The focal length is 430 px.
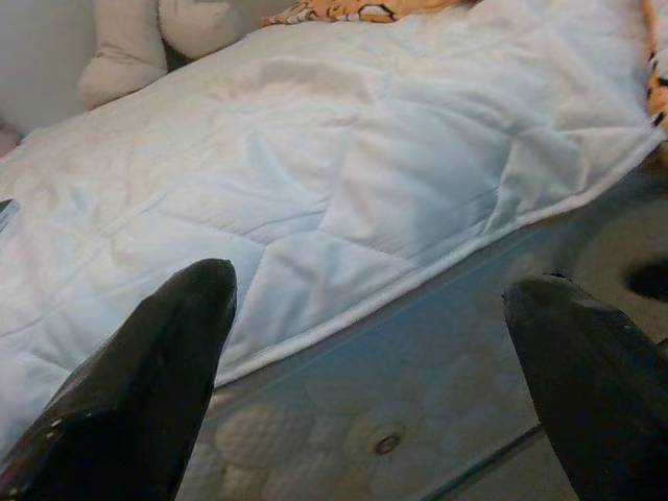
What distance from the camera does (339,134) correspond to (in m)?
0.29

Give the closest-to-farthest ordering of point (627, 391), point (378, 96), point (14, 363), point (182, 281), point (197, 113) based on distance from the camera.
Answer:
point (627, 391) → point (182, 281) → point (14, 363) → point (378, 96) → point (197, 113)

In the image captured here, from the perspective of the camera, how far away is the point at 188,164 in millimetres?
340

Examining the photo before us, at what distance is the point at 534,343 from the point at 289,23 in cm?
109.1

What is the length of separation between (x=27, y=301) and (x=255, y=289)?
0.15 metres

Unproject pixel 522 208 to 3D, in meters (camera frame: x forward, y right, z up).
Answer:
(0.290, 0.126, 0.029)

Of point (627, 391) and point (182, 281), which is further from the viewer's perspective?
point (182, 281)

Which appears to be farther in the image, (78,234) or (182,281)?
(78,234)

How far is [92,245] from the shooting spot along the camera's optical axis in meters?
0.29

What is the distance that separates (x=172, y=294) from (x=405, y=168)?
203 millimetres

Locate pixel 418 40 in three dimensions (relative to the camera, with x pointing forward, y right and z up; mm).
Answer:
(400, 75, 198)

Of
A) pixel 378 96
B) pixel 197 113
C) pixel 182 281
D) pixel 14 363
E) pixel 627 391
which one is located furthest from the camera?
pixel 197 113

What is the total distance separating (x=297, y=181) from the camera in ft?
0.93

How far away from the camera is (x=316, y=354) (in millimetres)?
272

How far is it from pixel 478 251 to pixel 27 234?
1.152 feet

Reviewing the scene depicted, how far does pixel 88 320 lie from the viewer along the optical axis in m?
0.25

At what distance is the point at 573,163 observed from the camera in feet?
0.89

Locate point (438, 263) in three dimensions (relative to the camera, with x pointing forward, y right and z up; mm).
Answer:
(259, 61, -8)

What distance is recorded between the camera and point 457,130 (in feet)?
0.88

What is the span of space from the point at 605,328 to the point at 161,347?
0.07 metres

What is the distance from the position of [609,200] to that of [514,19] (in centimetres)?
16.8

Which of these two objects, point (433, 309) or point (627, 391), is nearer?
point (627, 391)

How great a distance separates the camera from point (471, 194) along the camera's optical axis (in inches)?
10.55
